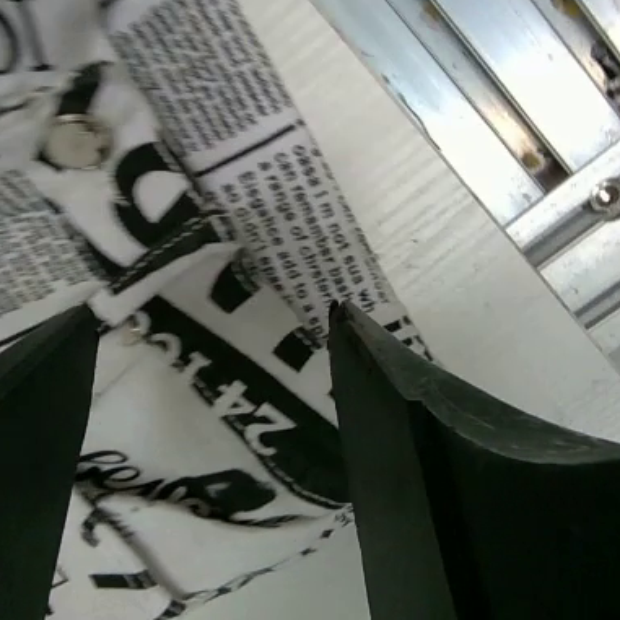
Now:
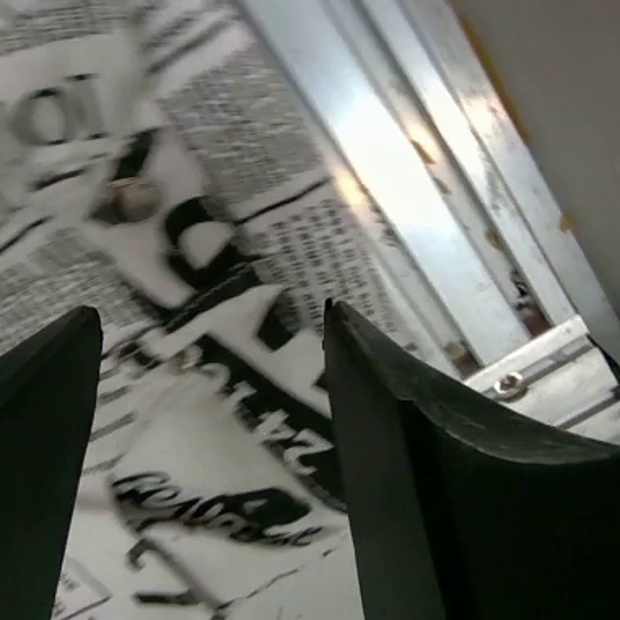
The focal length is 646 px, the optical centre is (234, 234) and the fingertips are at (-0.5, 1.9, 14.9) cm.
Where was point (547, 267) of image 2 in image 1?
out of view
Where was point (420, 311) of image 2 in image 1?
[481, 112]
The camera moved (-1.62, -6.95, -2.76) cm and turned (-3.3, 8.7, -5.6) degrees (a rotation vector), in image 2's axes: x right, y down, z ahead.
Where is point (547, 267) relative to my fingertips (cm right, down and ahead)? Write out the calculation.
Match in image 1: out of view, so can't triangulate
Depth ≈ 22.0 cm
Right of the camera ≈ 10.8 cm
Down from the camera ≈ 1.2 cm
From the fingertips = (right, down, depth) - fingertips = (10.8, 1.2, 22.0) - (-0.5, 1.9, 14.9) = (11.3, -0.7, 7.1) cm
Between the fingers? no
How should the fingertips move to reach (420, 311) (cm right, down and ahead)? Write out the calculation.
Match in image 1: (481, 112)
Lens distortion: small
Corrected for the turn = (481, 112) rotated by (3.3, -8.7, 5.6) degrees = (388, 99)
Parallax in y = 99 - 311 = -212 px
Pixels from centre = 99 - 234 = -135 px
Depth = (focal length · move down - pixels from centre · move ahead) / parallax = (646 · (-6.95) - (-135) · (-2.76)) / (-212) = (-4489.7 - 372.6) / (-212) = -4862.3 / (-212) = 22.9 cm
Right of the camera = (x - centre x) · depth / focal length = (420 - 234) · 22.9 / 646 = 6.6 cm
Down from the camera = (y - centre y) · depth / focal length = (311 - 234) · 22.9 / 646 = 2.7 cm
From the fingertips = (right, down, depth) - fingertips = (6.6, 2.7, 22.9) - (-0.5, 1.9, 14.9) = (7.1, 0.8, 8.0) cm
Between the fingers? no
